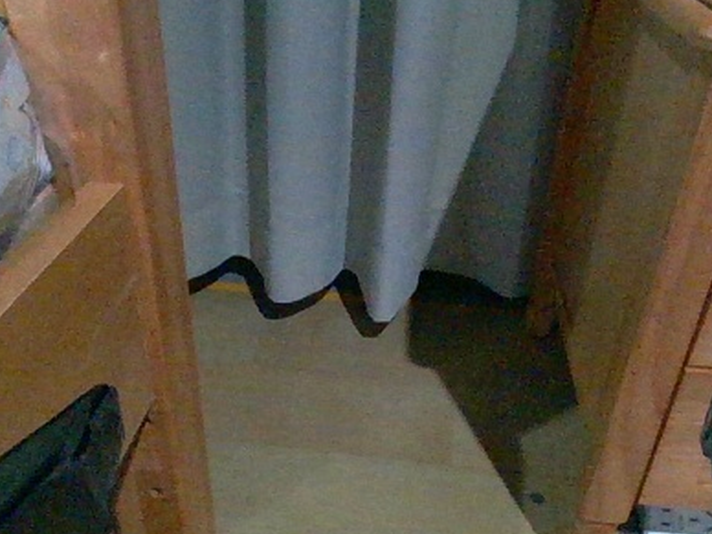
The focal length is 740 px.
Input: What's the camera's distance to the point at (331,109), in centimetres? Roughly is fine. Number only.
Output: 79
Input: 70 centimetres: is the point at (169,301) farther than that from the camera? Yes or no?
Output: no
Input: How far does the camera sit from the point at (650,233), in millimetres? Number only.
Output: 471
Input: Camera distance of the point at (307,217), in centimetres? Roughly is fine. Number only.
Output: 86
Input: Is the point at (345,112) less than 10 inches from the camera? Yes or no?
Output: no
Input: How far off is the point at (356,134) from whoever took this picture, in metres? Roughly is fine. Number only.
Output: 0.84
